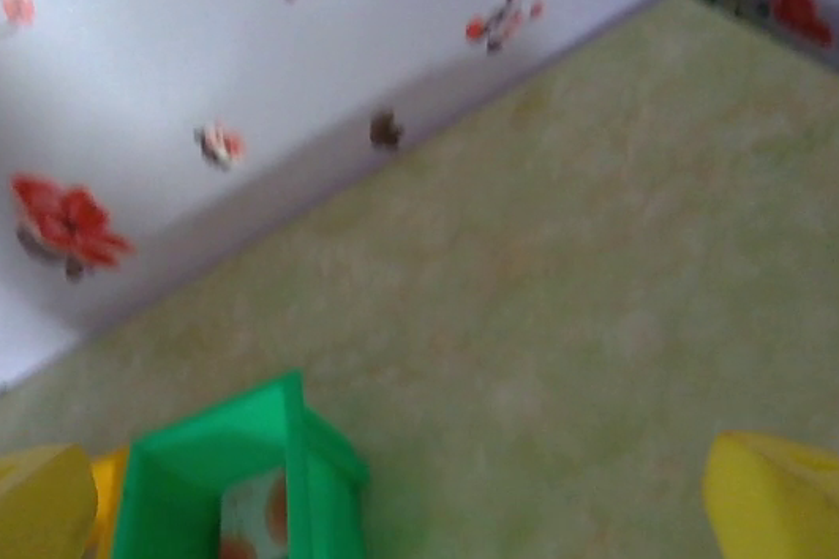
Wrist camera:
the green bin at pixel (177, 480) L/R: Left.
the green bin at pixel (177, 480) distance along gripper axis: 207 millimeters.
